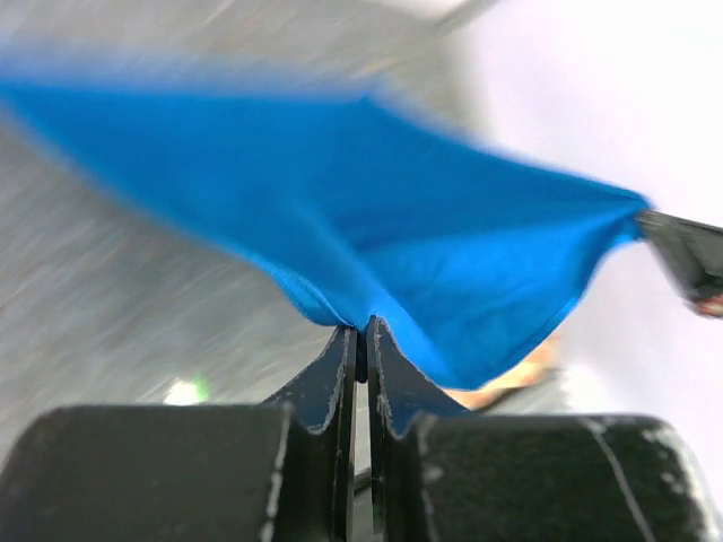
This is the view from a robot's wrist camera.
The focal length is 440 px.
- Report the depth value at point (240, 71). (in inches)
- 21 inches
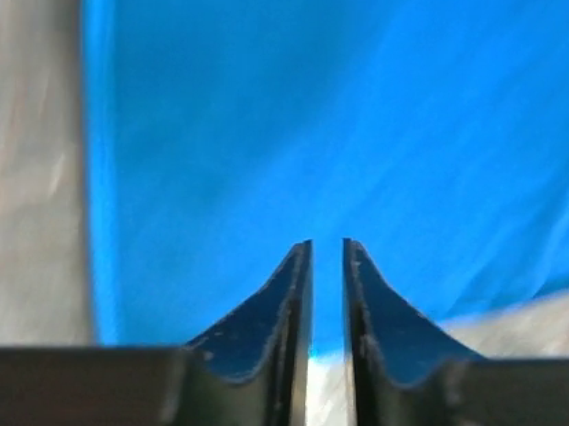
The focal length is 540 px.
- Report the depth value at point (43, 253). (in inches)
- 7 inches
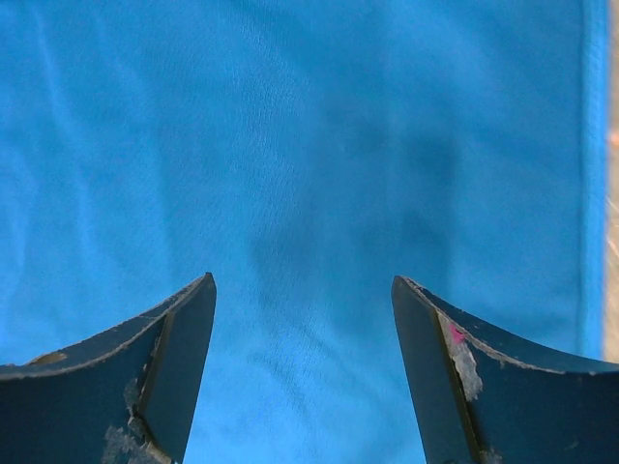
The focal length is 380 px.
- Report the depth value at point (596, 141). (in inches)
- 6 inches
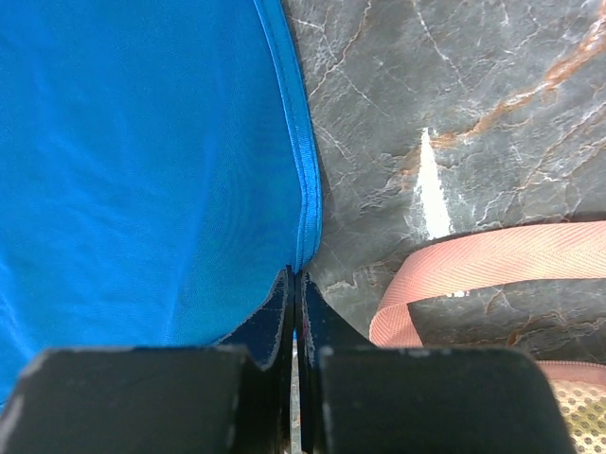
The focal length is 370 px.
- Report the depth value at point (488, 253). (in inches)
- 5 inches
